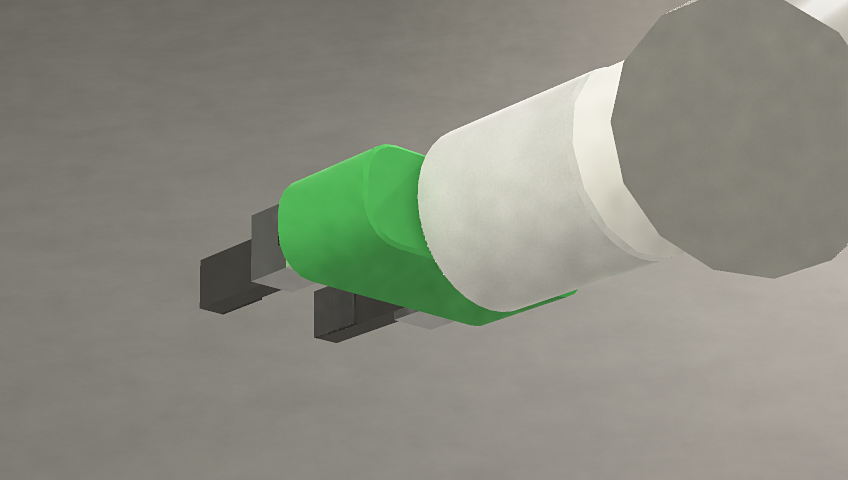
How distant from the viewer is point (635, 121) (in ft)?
2.273

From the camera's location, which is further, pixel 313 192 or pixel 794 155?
pixel 313 192

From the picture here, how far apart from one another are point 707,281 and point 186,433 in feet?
1.447

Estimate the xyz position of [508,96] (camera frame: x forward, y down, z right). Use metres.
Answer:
(2.159, -0.142, 0.084)

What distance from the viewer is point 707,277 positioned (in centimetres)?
163.5

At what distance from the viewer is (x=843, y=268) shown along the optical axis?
1.642 metres

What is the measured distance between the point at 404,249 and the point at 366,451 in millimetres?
584

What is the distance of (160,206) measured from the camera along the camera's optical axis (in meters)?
1.857

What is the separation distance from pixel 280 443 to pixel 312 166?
61.3cm

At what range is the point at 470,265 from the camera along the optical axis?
782 millimetres

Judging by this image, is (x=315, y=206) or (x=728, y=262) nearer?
(x=728, y=262)

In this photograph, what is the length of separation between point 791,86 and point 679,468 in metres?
0.678

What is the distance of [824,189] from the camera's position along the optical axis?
0.668m

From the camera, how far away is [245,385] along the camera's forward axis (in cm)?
146.6

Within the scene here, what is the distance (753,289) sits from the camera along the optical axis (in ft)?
5.269

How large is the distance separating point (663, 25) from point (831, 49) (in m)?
0.055

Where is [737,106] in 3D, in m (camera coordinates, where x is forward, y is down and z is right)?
(0.674, -0.041, 0.097)

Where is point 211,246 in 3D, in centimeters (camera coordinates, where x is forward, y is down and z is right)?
(174.9, 0.5, -17.0)

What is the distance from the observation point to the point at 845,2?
67.3 cm

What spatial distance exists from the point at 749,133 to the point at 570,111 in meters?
0.089
